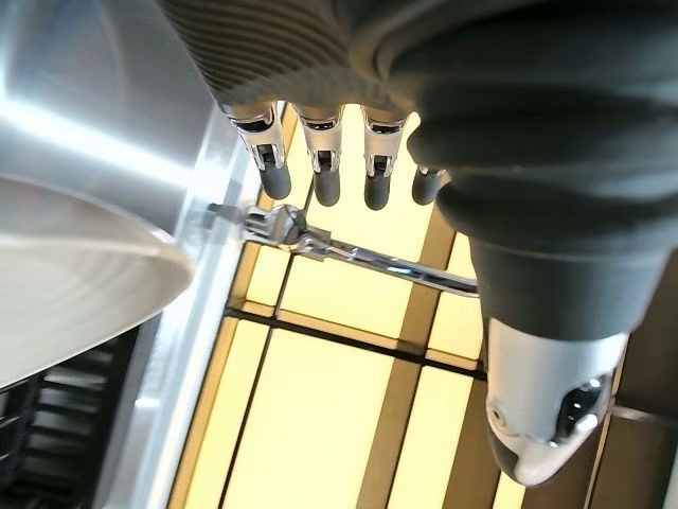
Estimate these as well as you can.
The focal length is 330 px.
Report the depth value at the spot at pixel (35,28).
0.176 m
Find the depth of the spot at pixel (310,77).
0.075 m
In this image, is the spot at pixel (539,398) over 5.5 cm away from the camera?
Yes
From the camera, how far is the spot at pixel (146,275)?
0.197 m
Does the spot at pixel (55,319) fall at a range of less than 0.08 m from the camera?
No
